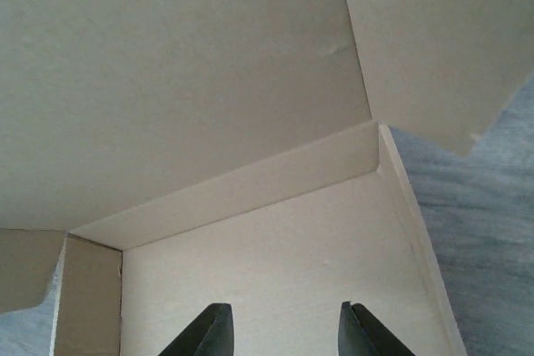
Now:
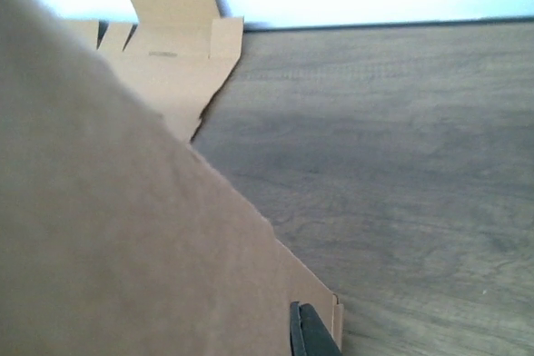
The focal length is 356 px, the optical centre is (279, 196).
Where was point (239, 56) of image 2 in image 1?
out of view
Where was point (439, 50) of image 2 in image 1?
out of view
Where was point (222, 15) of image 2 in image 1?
out of view
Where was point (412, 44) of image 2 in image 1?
out of view
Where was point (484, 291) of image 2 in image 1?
out of view
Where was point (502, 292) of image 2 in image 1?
out of view
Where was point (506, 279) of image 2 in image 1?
out of view
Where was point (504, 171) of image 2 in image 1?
out of view
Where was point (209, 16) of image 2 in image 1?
out of view
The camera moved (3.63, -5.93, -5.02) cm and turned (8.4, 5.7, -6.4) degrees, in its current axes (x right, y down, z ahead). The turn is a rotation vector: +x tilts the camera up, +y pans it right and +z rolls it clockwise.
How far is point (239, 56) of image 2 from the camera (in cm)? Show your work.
Match in image 1: out of view, so can't triangulate
Depth ~ 51.9 cm
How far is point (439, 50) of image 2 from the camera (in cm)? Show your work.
Match in image 1: out of view, so can't triangulate
Depth ~ 43.8 cm
